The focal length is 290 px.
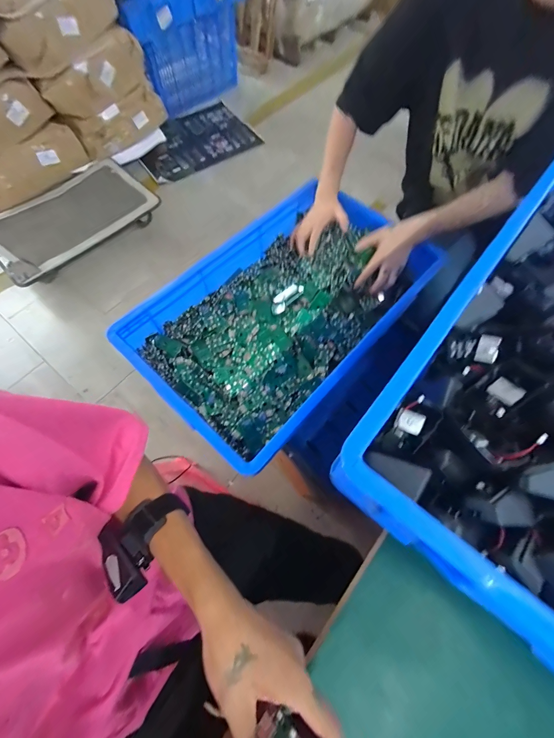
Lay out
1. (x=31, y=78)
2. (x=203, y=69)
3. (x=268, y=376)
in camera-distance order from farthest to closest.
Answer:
(x=203, y=69), (x=31, y=78), (x=268, y=376)

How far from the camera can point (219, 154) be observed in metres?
1.802

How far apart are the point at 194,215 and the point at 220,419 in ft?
4.282

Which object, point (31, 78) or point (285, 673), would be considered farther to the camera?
point (31, 78)

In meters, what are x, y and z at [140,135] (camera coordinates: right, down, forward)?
(-0.753, -1.290, 1.615)

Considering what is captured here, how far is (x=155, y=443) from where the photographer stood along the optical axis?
40.90 inches

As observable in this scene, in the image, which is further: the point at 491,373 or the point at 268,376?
the point at 268,376

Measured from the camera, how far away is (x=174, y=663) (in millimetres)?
393

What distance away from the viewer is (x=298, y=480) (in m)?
1.025

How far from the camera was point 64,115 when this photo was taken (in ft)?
4.618

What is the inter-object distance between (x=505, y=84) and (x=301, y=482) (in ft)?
3.554

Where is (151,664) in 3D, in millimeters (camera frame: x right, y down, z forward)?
(-159, 375, 373)

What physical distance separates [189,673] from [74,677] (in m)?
0.151

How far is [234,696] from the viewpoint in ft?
0.782

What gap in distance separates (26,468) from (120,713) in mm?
395

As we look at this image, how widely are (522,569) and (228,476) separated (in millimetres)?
910

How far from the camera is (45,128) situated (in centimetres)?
131.5

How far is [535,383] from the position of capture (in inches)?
12.21

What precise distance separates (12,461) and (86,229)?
1705 millimetres

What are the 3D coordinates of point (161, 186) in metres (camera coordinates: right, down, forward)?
(-0.655, -1.035, 1.663)

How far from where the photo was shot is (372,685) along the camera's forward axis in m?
0.538

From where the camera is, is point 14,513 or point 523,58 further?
point 523,58

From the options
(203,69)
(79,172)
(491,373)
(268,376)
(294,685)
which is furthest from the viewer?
(203,69)
